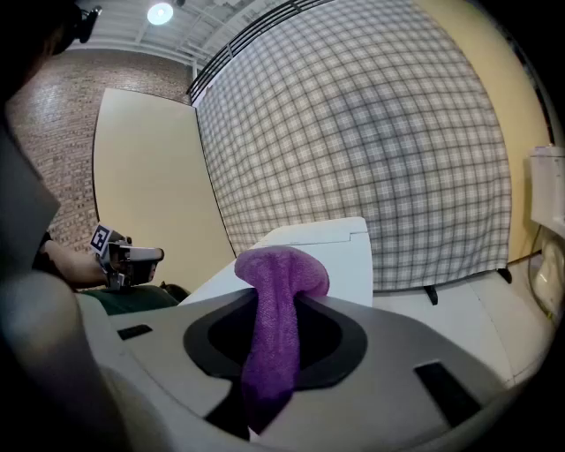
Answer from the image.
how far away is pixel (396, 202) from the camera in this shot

Approx. 462 mm

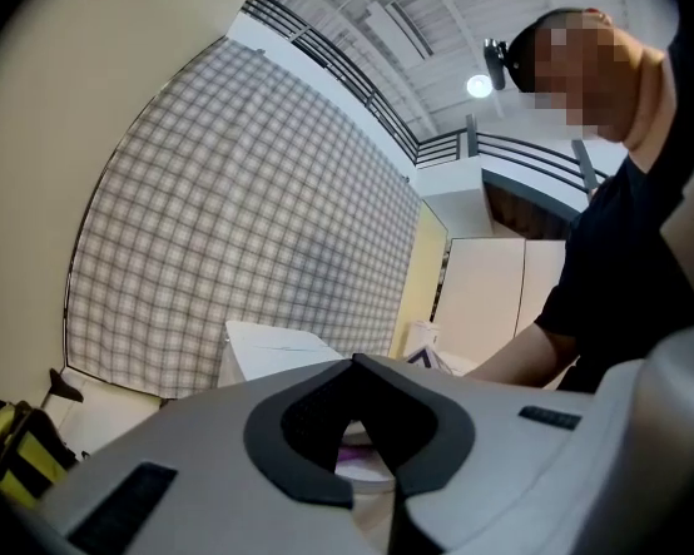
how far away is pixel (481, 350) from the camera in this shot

Approx. 1679 mm

